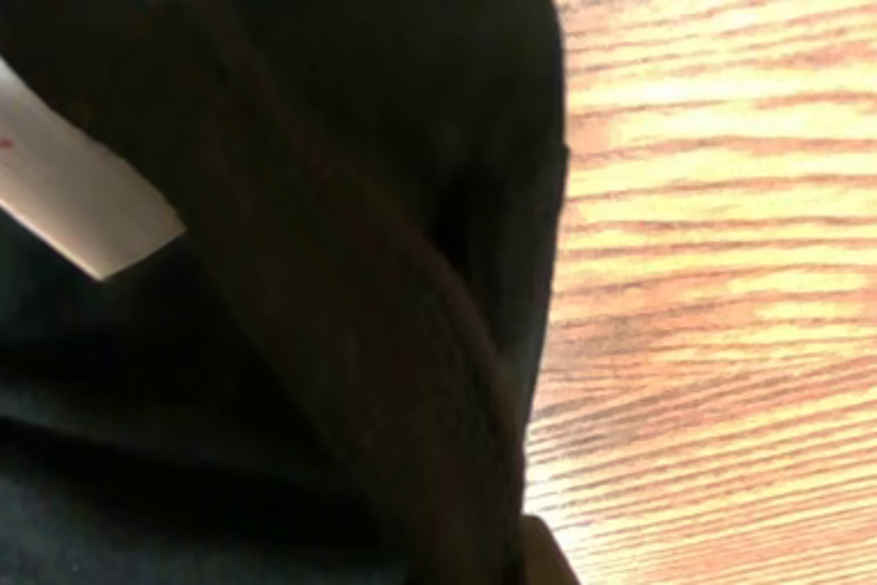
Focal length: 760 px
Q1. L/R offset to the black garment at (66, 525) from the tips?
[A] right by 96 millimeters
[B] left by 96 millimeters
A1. [B] left by 96 millimeters

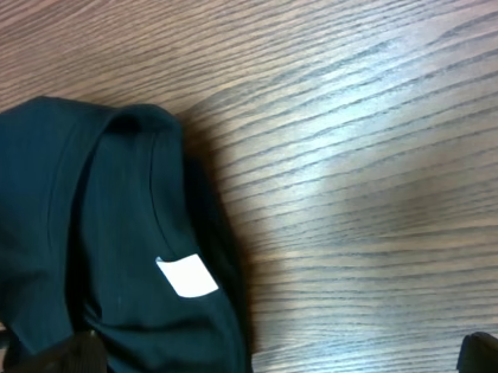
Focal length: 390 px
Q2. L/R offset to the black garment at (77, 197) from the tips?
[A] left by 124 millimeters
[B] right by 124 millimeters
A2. [A] left by 124 millimeters

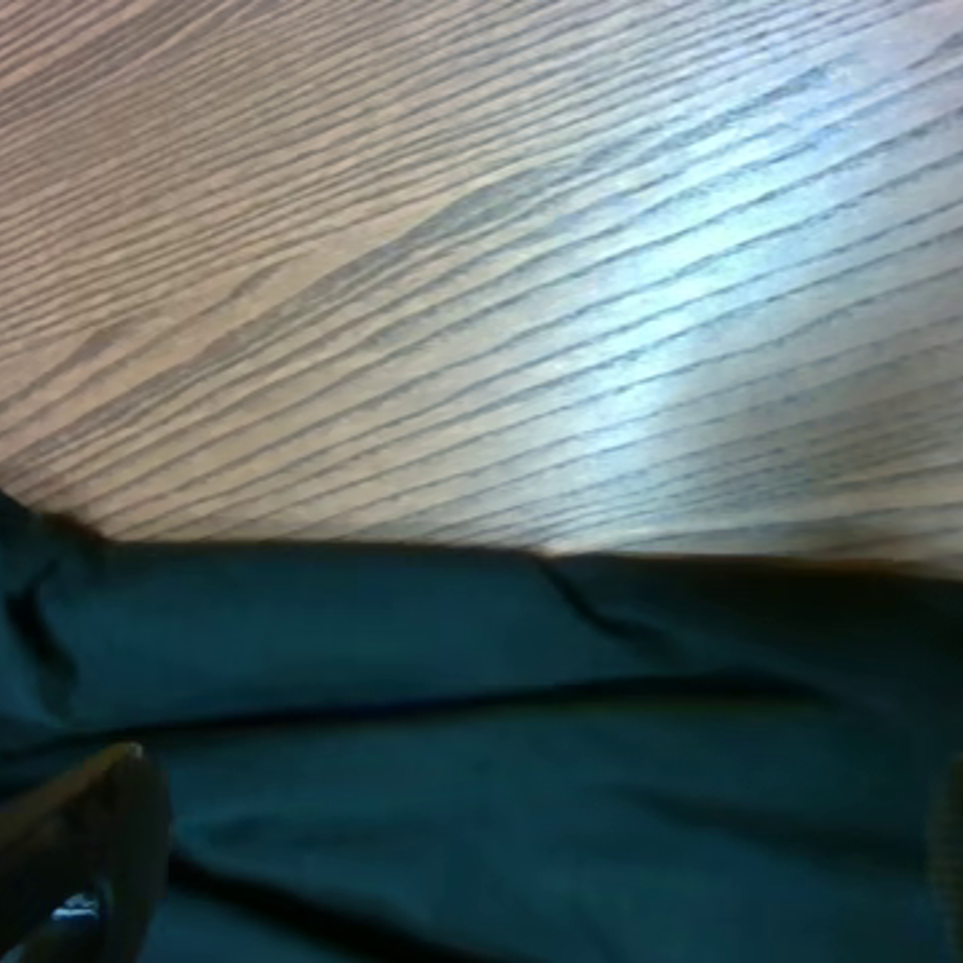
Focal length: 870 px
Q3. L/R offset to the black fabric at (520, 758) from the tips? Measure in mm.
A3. Left by 10 millimeters

